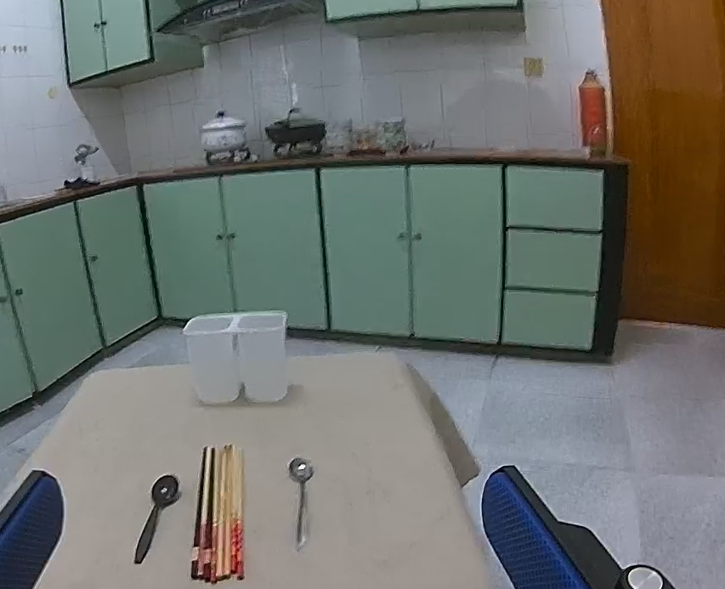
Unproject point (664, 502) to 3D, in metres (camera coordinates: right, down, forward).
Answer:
(0.845, 0.535, 1.166)

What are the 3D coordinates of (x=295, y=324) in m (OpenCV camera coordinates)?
(-0.300, 0.133, 2.324)

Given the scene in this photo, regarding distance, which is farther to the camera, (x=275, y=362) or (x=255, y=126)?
(x=255, y=126)

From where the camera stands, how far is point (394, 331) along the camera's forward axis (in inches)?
86.13

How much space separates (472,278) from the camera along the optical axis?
6.596 ft

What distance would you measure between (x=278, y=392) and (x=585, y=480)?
0.985 meters

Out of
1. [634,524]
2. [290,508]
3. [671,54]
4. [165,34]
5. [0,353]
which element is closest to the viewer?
[290,508]

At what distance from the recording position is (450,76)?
2.299m

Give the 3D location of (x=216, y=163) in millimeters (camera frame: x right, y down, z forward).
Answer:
(-685, -636, 2384)

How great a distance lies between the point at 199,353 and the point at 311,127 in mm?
1704

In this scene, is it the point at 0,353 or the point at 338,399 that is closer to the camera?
the point at 338,399

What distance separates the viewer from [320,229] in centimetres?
214.7

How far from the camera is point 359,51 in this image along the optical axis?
2386 millimetres

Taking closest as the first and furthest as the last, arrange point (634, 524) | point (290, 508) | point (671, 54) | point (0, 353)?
point (290, 508)
point (634, 524)
point (0, 353)
point (671, 54)

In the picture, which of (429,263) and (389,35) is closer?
(429,263)

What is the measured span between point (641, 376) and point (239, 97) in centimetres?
237.2

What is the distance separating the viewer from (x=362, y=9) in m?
1.887

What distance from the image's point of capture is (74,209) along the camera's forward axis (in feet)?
6.436

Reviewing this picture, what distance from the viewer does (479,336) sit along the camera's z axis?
207.2 centimetres

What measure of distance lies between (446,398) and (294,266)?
879mm

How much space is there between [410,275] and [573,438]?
91.3 centimetres

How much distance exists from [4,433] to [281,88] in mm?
2095

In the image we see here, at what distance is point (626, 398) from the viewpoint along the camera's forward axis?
169.5 cm
